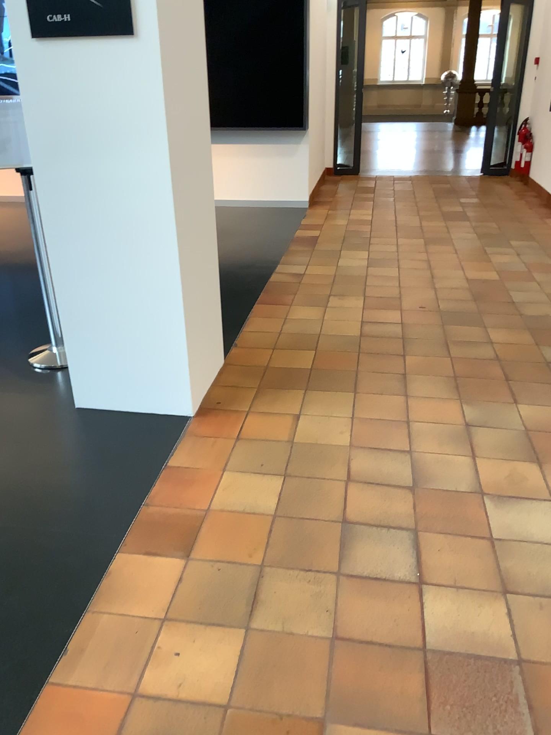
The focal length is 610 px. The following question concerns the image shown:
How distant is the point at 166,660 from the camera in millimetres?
1674

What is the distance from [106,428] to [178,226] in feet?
3.20

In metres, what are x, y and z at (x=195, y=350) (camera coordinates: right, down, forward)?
(-0.38, -0.04, 2.96)

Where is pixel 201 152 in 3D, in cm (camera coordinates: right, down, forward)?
(-34, -95, 281)

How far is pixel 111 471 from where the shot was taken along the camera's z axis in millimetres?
2502

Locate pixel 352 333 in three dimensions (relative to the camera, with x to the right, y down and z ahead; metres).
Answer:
(0.49, -0.16, 3.77)

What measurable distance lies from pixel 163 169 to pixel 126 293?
1.83ft

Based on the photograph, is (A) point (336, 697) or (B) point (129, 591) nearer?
(A) point (336, 697)

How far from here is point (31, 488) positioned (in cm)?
240

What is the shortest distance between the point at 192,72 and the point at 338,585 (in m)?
2.14

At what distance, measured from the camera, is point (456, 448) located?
261 centimetres

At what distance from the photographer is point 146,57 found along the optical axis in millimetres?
2234

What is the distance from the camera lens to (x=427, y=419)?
2826 mm

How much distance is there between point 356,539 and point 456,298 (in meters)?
2.66

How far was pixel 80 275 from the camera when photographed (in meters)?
2.65

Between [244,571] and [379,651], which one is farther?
[244,571]

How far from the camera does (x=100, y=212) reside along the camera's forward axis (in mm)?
2506

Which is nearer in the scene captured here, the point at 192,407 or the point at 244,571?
the point at 244,571

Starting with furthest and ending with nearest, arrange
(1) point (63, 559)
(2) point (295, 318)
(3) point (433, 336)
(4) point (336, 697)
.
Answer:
(2) point (295, 318)
(3) point (433, 336)
(1) point (63, 559)
(4) point (336, 697)

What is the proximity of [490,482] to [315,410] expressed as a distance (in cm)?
87

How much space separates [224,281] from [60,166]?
7.38ft

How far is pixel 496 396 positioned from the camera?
3.01m

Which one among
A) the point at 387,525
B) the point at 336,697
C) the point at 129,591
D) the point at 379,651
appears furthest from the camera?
the point at 387,525
